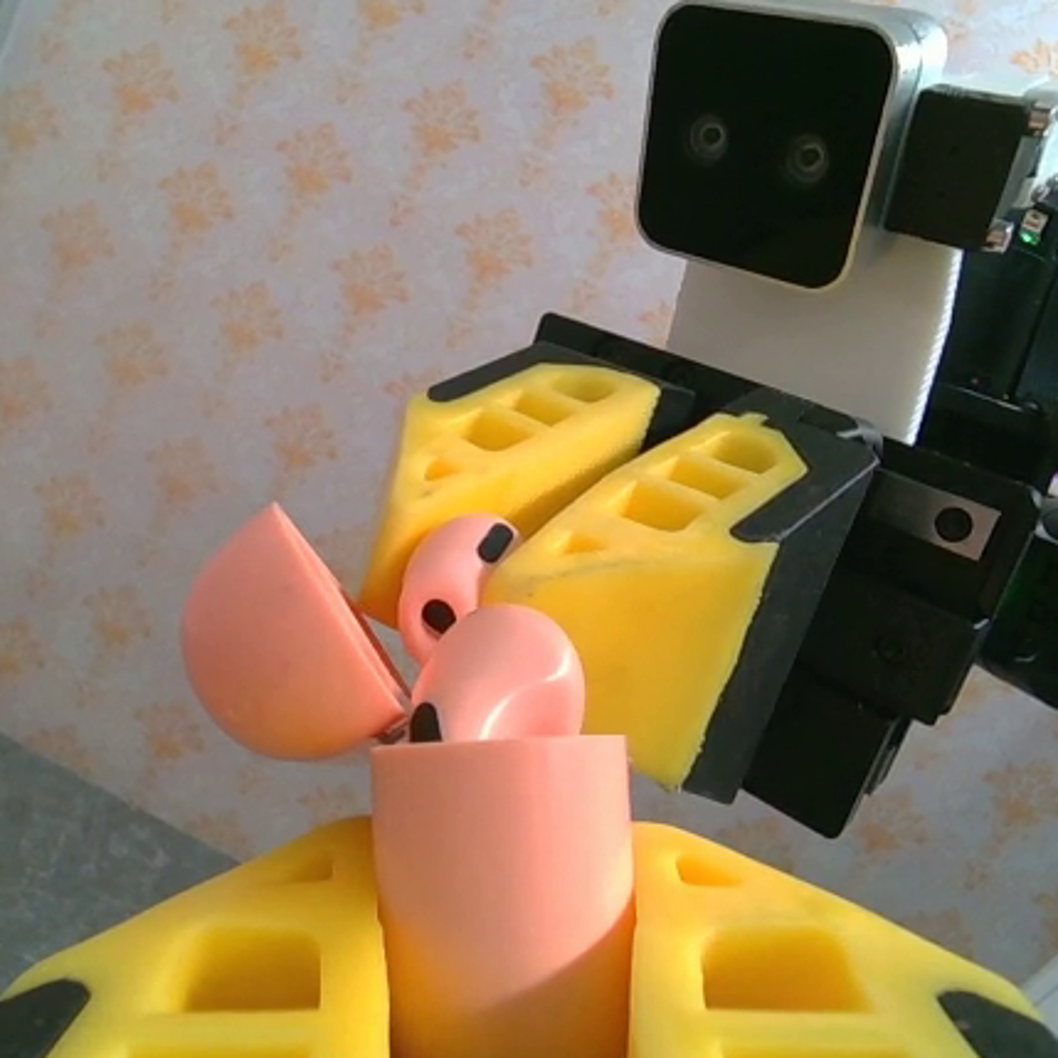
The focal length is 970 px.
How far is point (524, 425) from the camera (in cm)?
14.1
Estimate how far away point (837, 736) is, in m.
0.17
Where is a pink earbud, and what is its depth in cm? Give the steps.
Pixel: (455, 556)
Edges: (406, 646), (484, 515)
Size in the image = √((484 − 406)² + (646 − 515)²) = 152 px
Real size ≈ 1.9 cm
Depth = focal length × real size / size in the image = 970 × 1.9 / 152 = 12.1 cm
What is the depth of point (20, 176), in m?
0.70
